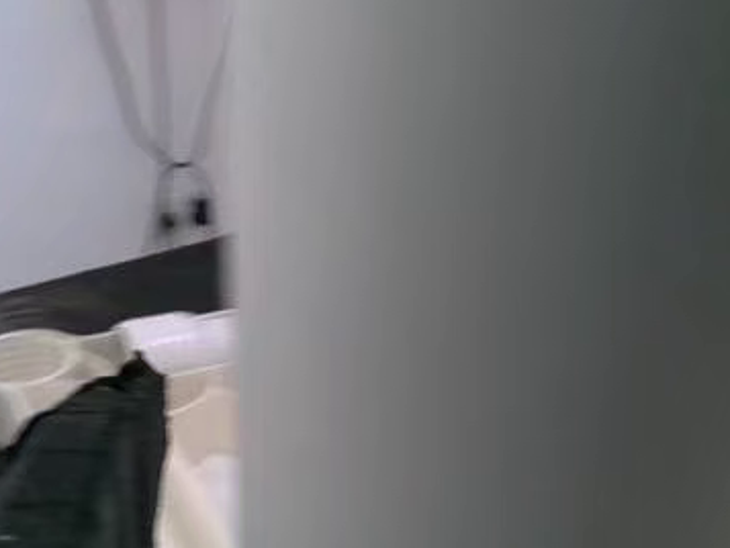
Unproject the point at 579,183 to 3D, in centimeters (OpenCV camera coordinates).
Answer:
(1.2, -0.5, 4.8)

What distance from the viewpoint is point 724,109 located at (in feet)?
0.161

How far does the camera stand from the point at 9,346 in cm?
55.5

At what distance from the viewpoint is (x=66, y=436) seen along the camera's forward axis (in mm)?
78

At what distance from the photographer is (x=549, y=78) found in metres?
0.047

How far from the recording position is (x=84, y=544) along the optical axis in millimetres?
65

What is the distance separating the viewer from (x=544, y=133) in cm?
4.7

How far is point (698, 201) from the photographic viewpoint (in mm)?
49

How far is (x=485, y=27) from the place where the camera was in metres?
0.048

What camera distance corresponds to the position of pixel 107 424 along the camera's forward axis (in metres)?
0.082
